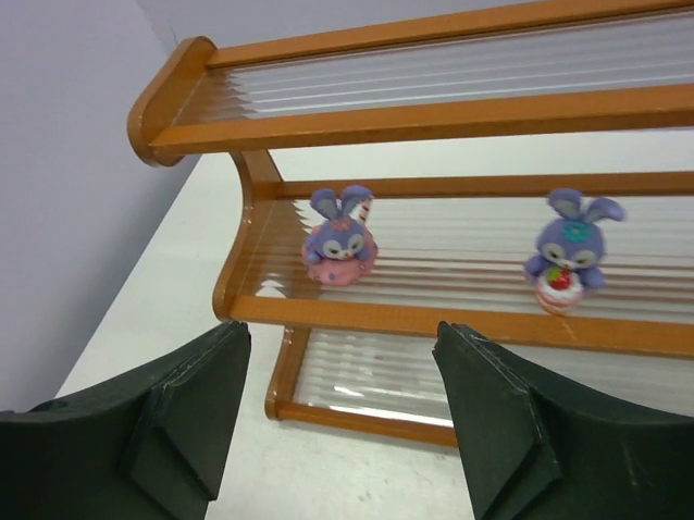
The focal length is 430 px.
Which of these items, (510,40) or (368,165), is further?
(368,165)

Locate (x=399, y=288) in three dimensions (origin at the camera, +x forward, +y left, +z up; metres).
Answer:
(0.316, -0.039, -0.021)

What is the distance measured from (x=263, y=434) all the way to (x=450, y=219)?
282 mm

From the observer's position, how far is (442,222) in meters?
0.34

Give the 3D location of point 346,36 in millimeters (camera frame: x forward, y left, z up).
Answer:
(277, 0, 146)

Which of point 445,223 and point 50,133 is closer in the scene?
point 445,223

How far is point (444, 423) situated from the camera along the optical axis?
0.39 meters

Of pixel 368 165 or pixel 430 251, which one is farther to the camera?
pixel 368 165

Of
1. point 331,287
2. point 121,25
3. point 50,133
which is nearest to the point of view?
point 331,287

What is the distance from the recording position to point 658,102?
19.0cm

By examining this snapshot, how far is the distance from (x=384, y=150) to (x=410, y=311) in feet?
1.26

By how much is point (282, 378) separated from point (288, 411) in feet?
0.11

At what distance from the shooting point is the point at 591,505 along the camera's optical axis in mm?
61

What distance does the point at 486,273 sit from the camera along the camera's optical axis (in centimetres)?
30.8

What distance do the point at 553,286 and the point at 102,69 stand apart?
64.2 cm

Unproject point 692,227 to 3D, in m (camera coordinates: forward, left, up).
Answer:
(0.300, -0.244, 0.023)

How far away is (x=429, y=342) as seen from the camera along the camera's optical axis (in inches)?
17.44

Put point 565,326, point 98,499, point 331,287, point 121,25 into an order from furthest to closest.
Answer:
point 121,25
point 331,287
point 565,326
point 98,499

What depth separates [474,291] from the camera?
0.30 meters

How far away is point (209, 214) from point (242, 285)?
341 mm

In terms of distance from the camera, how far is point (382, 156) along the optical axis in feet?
2.03

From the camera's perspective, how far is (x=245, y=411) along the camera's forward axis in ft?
1.47

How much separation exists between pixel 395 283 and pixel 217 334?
21.0 cm
